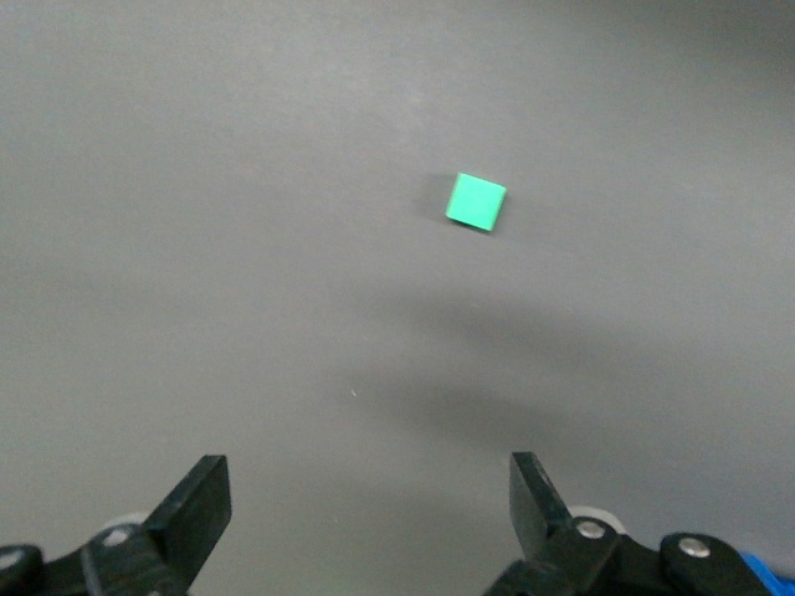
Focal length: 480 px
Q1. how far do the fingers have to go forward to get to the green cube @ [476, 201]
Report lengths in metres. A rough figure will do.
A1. About 0.23 metres, forward only.

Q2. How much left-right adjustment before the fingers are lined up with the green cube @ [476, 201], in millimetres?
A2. 69 millimetres to the right, approximately.

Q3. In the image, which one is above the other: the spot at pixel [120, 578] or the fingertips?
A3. The fingertips appear above the spot at pixel [120, 578] in the image.

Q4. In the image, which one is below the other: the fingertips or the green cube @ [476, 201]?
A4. The fingertips appear below the green cube @ [476, 201] in the image.

